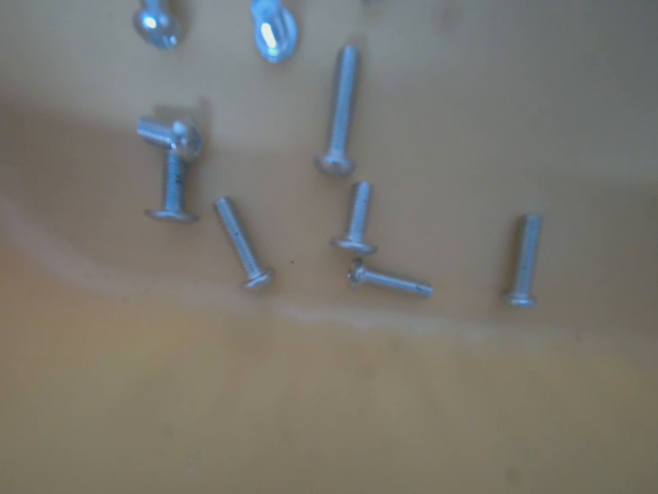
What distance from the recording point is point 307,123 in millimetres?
76

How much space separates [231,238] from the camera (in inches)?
3.08

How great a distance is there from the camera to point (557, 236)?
8.3 centimetres

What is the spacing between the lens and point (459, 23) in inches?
2.84

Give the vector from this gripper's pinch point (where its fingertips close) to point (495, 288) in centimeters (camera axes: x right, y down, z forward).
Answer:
(5.3, -4.4, -0.8)

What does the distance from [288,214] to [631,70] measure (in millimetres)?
92

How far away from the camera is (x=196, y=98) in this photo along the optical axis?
0.073 m

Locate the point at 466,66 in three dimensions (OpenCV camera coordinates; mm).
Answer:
(35, -42, 74)

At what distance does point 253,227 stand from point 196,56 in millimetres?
43

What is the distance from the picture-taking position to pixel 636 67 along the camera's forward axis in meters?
0.074

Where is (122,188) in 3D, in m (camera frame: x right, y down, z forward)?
(-0.058, -0.015, 0.075)

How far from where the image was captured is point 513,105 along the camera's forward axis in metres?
0.076

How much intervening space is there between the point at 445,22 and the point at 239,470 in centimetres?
11.0

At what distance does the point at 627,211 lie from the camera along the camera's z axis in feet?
0.270

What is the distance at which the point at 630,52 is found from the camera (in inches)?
2.88

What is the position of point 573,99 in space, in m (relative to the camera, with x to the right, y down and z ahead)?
(0.062, -0.035, 0.076)

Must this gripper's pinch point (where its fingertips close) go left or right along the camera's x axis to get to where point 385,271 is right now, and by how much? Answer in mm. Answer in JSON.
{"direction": "right", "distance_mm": 21}

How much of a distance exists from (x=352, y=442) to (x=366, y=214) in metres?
0.056

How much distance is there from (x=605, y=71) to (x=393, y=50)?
0.053 metres

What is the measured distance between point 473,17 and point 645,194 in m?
0.065

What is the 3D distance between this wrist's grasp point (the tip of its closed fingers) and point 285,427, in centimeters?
2.9
